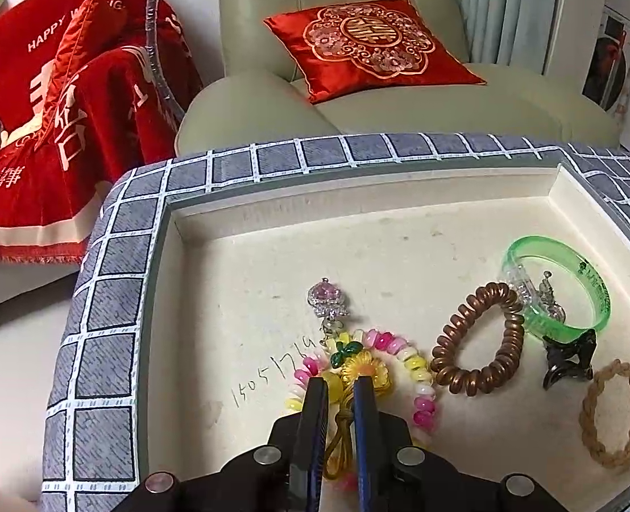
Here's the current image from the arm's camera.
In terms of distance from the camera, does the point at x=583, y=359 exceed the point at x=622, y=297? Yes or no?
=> No.
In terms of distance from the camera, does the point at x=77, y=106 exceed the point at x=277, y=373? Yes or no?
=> Yes.
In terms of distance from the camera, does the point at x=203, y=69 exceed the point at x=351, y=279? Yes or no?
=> Yes.
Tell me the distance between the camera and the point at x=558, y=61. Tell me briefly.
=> About 33 in.
